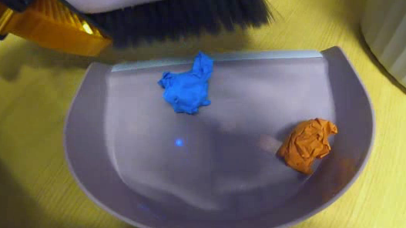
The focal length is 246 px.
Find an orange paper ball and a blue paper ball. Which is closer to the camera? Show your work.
Orange paper ball: at (307, 144), depth ~ 15.0 cm
Blue paper ball: at (186, 86), depth ~ 18.0 cm
Comparison: 15.0 < 18.0
Answer: orange paper ball
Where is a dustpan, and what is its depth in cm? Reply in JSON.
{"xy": [150, 145], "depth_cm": 17.3}
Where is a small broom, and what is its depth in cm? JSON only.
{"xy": [172, 2], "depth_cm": 13.7}
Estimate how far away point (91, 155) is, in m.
0.154
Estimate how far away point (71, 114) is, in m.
0.152
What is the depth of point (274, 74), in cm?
17.9
